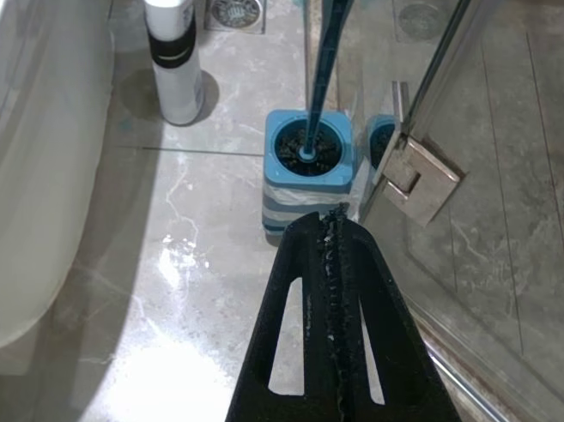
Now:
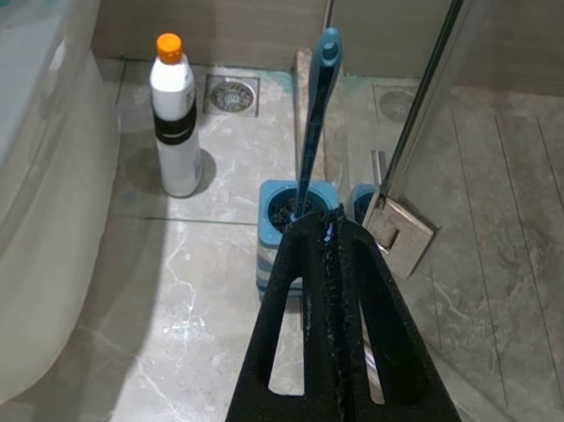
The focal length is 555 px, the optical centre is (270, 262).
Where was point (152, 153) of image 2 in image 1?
[148, 76]
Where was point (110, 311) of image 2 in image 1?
[108, 250]
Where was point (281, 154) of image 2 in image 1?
[289, 77]
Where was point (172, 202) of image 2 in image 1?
[172, 131]
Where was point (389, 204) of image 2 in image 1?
[410, 145]
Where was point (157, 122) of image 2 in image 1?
[152, 42]
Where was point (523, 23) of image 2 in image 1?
out of view
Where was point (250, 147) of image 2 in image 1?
[255, 68]
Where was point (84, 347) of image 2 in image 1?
[82, 288]
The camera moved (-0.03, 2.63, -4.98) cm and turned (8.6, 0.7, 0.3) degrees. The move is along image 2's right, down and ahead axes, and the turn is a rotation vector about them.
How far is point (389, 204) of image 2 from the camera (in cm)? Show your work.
Same point in image 1: (410, 145)
Lens distortion: small
Corrected for the turn = (410, 145) rotated by (-8.6, -0.7, -0.3) degrees = (400, 229)
Shift in y = 229 - 204 = 25 px
Pixels from centre = 229 - 262 = -33 px
Depth = (focal length * move down - pixels from centre * move ahead) / shift = (555 * 2.63 - (-33) * (-4.98)) / 25 = (1459.65 - 164.34) / 25 = 1295.31 / 25 = 51.8 cm
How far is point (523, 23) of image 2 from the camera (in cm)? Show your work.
Same point in image 1: out of view, so can't triangulate
Estimated depth ~ 33.4 cm
